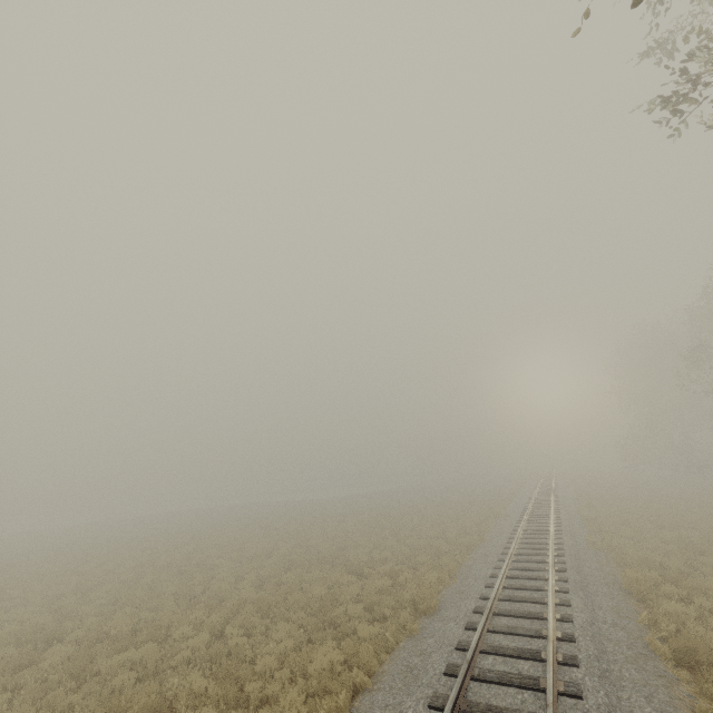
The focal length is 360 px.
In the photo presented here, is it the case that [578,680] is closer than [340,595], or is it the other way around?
[578,680]

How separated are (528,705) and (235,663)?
22.0 feet

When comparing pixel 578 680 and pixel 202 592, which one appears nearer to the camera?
pixel 578 680

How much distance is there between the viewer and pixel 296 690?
26.2ft

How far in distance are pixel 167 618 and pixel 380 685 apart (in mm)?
8755

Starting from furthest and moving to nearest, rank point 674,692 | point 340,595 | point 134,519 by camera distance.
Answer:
point 134,519
point 340,595
point 674,692

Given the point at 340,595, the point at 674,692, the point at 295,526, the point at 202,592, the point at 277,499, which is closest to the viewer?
the point at 674,692

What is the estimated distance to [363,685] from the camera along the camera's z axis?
7.64m

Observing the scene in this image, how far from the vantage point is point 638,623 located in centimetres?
920

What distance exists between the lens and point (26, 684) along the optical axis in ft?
30.4

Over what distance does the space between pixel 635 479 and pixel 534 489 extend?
14556mm

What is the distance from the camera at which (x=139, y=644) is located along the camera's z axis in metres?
10.7

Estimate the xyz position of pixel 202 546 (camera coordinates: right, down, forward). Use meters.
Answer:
(-11.01, 13.55, 25.44)

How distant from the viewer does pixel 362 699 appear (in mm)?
7211

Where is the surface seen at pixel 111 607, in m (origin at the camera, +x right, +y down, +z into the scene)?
(-9.90, 10.17, 14.44)

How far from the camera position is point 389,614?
11.6 m

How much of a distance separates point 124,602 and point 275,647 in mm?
8277

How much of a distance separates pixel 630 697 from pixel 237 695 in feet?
26.4

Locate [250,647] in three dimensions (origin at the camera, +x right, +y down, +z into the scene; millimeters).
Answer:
(-2987, 8178, 10008)

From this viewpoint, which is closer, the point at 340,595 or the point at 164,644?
the point at 164,644

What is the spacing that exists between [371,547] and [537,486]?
105 ft
